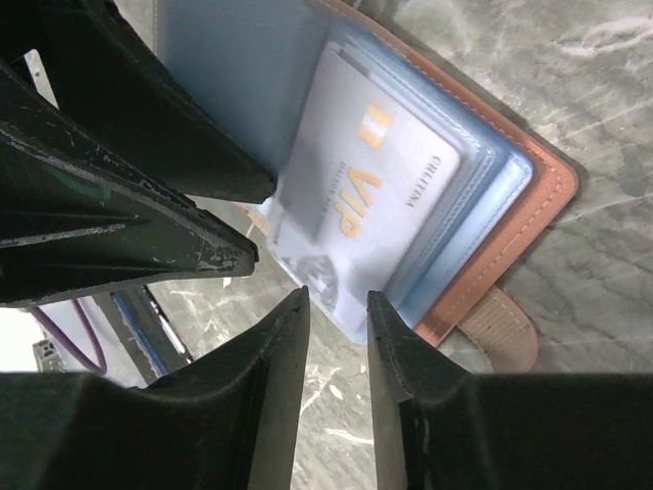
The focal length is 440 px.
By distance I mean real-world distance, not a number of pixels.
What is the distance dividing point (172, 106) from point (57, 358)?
2.564 feet

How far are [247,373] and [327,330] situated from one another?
123 mm

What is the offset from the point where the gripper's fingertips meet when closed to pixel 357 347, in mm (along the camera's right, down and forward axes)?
(10, 25, 38)

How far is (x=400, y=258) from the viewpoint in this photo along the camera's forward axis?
135mm

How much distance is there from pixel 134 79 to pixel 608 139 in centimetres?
14.4

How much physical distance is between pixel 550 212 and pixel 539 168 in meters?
0.012

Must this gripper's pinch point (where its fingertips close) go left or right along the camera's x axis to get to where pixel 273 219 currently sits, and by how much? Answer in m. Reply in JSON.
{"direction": "left", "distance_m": 0.024}

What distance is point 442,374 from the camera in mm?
76

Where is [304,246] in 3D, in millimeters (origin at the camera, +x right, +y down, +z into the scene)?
(-8, 1, 167)

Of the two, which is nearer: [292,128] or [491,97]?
[491,97]

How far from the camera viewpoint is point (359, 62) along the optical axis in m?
0.124

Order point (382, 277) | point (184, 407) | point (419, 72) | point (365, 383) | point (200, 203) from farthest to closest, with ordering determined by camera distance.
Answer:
point (200, 203) > point (365, 383) > point (382, 277) > point (419, 72) > point (184, 407)

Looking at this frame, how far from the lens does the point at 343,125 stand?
0.134 m

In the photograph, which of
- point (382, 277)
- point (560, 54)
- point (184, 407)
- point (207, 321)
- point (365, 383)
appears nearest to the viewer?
point (184, 407)

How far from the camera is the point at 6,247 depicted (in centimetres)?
13.1

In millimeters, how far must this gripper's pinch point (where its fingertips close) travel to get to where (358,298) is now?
10

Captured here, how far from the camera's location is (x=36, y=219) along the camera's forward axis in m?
0.133

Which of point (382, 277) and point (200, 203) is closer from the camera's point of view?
point (382, 277)

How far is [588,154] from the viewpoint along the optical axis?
100 mm

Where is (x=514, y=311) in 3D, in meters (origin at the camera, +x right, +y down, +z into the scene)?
(0.056, 0.020, 0.128)

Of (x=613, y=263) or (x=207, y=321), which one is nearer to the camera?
(x=613, y=263)

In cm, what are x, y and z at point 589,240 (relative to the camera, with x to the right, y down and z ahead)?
(6.6, -0.1, 10.7)

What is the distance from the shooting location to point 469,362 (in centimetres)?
14.7

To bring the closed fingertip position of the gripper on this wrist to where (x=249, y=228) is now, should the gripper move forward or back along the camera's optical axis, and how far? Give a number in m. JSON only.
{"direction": "forward", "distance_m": 0.065}

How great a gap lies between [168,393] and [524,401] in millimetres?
53

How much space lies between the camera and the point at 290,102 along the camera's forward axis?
5.84 inches

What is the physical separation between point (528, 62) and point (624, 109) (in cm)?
2.5
